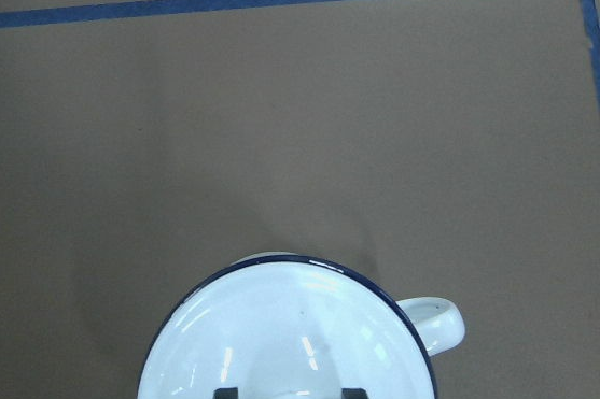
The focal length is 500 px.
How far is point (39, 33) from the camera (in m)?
0.303
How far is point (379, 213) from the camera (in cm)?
29.0
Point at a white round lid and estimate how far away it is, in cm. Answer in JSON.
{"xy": [282, 333], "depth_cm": 19.7}
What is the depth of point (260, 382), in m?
0.197
